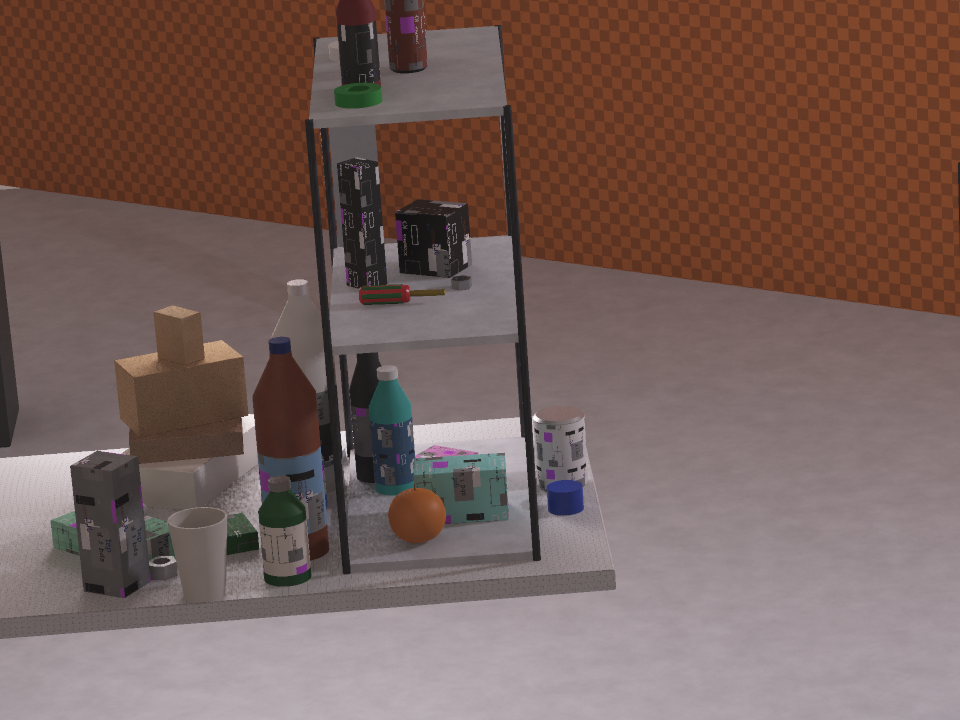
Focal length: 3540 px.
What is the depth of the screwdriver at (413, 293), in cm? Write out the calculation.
True size ≈ 11.8 cm
Edge pixels: (359, 295), (444, 292)
Apparent size = √((444 − 359)² + (295 − 292)²) = 85 px
Distance = focal length × true size / apparent size = 3540 × 11.8 / 85 = 491.4 cm
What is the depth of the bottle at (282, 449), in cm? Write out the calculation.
True size ≈ 8.7 cm
Edge pixels: (257, 452), (320, 446)
Apparent size = √((320 − 257)² + (452 − 446)²) = 63 px
Distance = focal length × true size / apparent size = 3540 × 8.7 / 63 = 488.9 cm
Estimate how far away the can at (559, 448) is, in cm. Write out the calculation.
True size ≈ 10.7 cm
Edge pixels: (557, 406), (562, 479)
Apparent size = √((562 − 557)² + (479 − 406)²) = 73 px
Distance = focal length × true size / apparent size = 3540 × 10.7 / 73 = 518.9 cm
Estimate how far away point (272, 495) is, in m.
4.806
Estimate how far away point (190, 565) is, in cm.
477.0
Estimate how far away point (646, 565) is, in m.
6.584
